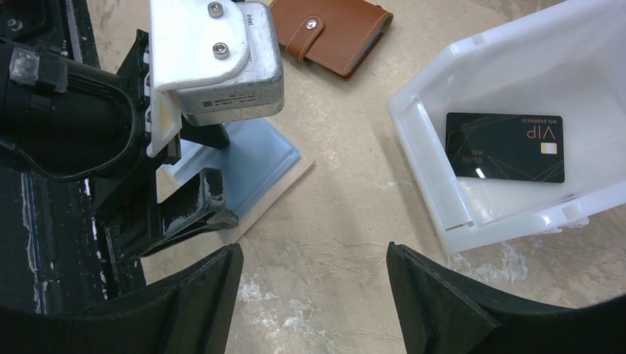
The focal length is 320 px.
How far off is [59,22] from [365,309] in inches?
17.93

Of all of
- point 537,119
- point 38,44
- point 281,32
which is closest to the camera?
point 537,119

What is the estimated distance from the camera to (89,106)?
144 millimetres

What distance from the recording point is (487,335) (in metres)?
0.06

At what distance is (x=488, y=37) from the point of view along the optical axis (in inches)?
7.58

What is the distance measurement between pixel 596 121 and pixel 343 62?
20.2 cm

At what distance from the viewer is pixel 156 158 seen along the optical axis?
146 mm

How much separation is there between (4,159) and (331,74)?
0.23 meters

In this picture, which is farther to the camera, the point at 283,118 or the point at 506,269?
the point at 283,118

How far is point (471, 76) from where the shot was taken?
8.82 inches

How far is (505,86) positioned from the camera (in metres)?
0.26

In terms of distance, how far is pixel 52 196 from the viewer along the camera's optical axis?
0.31 meters

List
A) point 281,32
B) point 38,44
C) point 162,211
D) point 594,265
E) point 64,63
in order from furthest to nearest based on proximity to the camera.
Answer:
point 38,44, point 281,32, point 594,265, point 162,211, point 64,63

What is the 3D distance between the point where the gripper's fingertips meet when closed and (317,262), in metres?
0.12

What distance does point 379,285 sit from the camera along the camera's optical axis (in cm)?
24.5

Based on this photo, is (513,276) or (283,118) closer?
(513,276)

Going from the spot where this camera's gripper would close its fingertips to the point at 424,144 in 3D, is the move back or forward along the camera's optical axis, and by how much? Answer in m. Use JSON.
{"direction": "forward", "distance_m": 0.075}

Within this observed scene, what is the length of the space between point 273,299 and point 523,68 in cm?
26.2

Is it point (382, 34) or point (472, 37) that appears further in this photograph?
point (382, 34)

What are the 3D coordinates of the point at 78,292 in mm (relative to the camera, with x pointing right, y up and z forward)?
(-214, -99, 282)

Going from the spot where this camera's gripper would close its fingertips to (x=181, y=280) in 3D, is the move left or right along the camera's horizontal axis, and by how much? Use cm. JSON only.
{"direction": "left", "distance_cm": 3.8}

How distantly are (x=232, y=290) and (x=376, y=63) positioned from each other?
0.777 feet

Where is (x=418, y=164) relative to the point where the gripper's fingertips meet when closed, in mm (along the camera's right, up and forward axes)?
(73, 38, 80)

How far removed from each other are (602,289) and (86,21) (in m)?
0.55

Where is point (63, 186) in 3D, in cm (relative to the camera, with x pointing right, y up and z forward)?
(-25.1, -0.5, 31.2)

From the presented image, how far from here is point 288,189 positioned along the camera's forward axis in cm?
27.5

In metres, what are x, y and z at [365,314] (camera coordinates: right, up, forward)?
(0.035, -0.101, 0.242)
